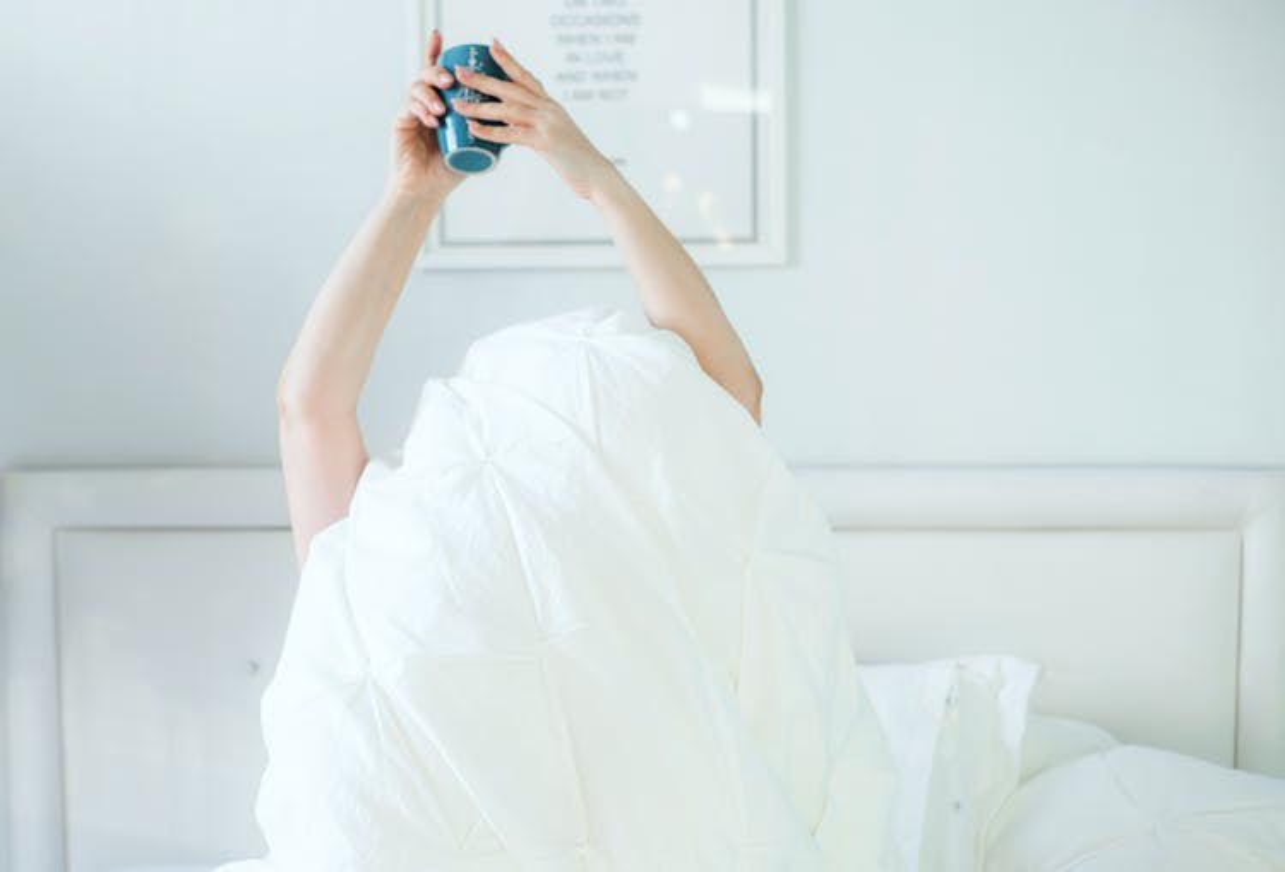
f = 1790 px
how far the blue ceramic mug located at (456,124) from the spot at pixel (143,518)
0.65 m

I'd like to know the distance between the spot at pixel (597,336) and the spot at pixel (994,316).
0.57 m

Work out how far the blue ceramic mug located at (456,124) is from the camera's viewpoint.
1.51 m

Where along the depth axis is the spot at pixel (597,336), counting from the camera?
1.52 m

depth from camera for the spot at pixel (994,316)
1.91 m

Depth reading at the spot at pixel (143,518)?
1.91 m

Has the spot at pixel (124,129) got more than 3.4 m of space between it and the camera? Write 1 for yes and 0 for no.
0

